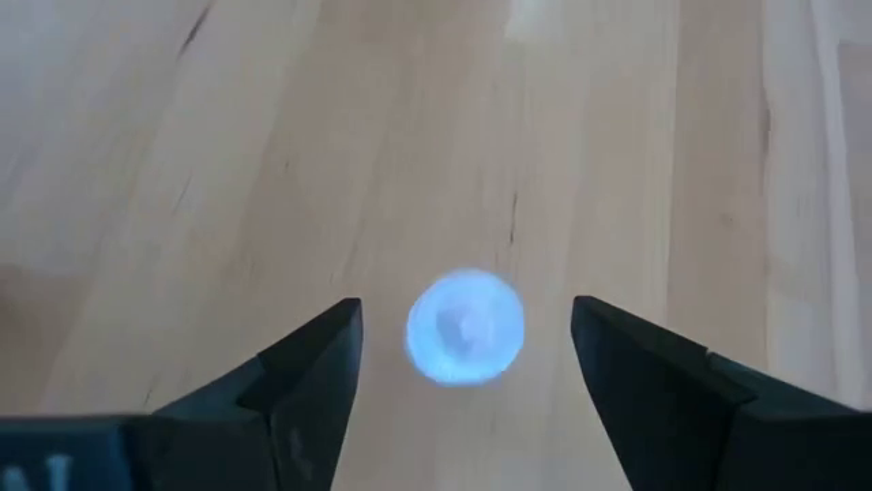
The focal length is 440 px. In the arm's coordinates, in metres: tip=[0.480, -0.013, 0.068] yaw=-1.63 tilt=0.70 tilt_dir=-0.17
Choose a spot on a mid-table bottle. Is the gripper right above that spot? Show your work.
Mid-table bottle: at (465, 328)
Where the gripper would land: (472, 318)
Offset right in the picture: about -0.002 m
Offset up in the picture: about -0.003 m
Picture right, in the arm's axes = (cos(yaw), sin(yaw)) = (cos(-1.63), sin(-1.63)) = (-0.059, -0.998)
Picture up, in the arm's axes = (-sin(yaw), cos(yaw)) = (0.998, -0.059)
Move = offset right * picture right + offset up * picture up = -0.002 * (-0.059, -0.998) + (-0.003) * (0.998, -0.059) = (-0.003, 0.002) m
Goal = tip + move = (0.480, -0.013) + (-0.003, 0.002) = (0.477, -0.011) m
Length of the move = sqrt((-0.003)^2 + 0.002^2) = 0.004 m
Lined up (within 0.02 m)? 0.004 < 0.02, so yes
